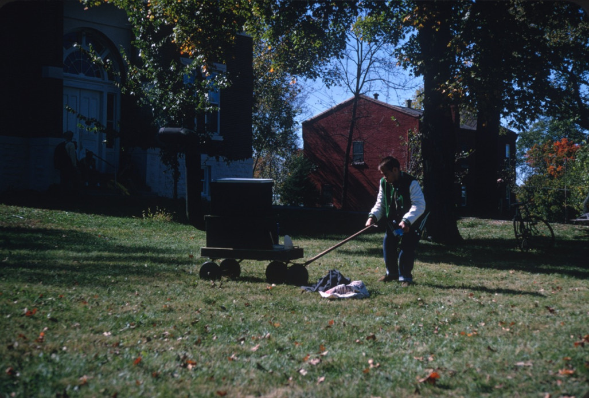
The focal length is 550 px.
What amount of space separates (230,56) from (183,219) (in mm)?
5439

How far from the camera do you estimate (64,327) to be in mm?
5203

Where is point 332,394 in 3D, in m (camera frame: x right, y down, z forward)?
(0.27, 1.37, 3.84)

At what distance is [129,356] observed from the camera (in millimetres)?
4492

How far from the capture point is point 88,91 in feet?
63.8

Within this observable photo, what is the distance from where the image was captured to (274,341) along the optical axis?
16.7 ft

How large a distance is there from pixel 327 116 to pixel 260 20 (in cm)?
2574

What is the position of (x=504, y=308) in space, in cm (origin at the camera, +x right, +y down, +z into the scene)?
(255, 133, 663)

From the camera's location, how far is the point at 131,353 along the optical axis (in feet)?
15.1

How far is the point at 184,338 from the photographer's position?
5.11 metres

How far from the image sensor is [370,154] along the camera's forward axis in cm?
3972

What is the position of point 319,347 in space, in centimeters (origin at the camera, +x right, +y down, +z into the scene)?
(23, 134, 493)

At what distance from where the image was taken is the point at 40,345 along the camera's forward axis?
15.1ft

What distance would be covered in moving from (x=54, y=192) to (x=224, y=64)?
9077 millimetres

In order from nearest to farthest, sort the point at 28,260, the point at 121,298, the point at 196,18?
the point at 121,298, the point at 28,260, the point at 196,18

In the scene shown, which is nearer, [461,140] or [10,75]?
[10,75]

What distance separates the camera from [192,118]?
16.3 m

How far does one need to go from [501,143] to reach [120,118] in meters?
33.4

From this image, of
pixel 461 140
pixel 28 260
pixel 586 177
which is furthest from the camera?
pixel 461 140

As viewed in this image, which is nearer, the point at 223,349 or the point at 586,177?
the point at 223,349

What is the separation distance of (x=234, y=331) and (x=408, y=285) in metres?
3.51

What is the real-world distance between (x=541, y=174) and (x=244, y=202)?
34055 mm

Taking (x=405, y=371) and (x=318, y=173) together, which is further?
(x=318, y=173)
